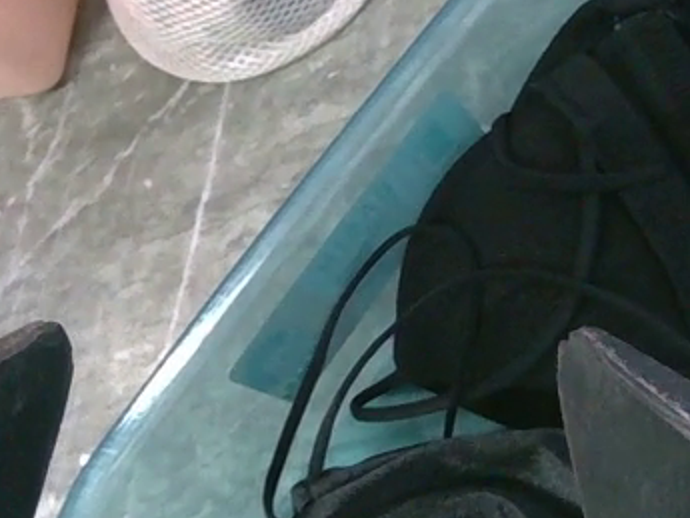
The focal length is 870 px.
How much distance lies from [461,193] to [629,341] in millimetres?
74

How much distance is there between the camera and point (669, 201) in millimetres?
266

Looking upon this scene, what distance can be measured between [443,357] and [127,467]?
0.112 m

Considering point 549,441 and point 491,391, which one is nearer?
point 549,441

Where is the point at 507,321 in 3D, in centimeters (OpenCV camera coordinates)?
(5.2, 2.0, 28.2)

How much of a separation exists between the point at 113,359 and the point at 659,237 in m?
0.249

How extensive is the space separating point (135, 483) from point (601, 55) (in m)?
0.258

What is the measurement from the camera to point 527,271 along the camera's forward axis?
0.272 metres

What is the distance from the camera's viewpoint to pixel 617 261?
0.266m

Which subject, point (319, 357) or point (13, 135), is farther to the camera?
point (13, 135)

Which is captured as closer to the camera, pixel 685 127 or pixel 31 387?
pixel 31 387

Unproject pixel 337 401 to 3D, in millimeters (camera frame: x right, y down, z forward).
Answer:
(-3, 55, 341)

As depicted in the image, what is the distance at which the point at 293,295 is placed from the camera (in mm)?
296

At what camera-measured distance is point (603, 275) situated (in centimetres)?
26.6

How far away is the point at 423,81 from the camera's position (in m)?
0.284

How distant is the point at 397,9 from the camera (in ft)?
1.299

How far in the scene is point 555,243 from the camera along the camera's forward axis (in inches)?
10.71

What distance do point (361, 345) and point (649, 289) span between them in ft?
0.393

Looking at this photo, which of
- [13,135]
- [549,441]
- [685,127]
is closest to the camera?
[549,441]

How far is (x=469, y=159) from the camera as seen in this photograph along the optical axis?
297 mm

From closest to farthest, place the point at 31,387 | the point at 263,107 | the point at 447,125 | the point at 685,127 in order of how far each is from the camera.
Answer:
the point at 31,387 < the point at 685,127 < the point at 447,125 < the point at 263,107

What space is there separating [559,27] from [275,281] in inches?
5.12

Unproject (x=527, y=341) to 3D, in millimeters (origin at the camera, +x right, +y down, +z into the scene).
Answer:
(58, 26, 279)
